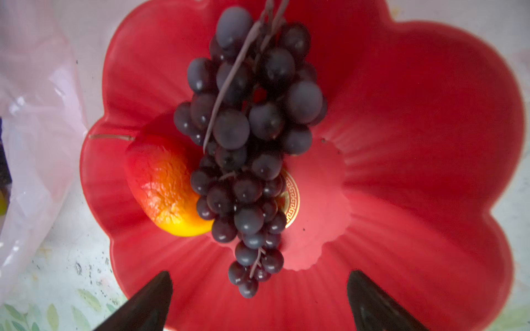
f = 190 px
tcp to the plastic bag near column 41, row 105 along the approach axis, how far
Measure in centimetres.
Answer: About 14.8 cm along the axis.
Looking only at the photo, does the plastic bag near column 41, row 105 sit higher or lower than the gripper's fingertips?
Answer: In the photo, the plastic bag near column 41, row 105 appears higher than the gripper's fingertips.
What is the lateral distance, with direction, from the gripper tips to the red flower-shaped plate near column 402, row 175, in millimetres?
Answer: Looks like 85 mm right.
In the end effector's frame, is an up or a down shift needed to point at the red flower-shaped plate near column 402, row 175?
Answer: It's up in the gripper's frame.
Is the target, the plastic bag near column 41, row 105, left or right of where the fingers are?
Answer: My answer: left.
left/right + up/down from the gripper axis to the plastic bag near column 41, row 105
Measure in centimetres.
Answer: Move 22.9 cm left and 6.2 cm up.
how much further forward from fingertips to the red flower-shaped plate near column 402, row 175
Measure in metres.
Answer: Still 0.035 m.
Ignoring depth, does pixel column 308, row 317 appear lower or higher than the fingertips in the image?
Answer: In the image, pixel column 308, row 317 appears lower than the fingertips.
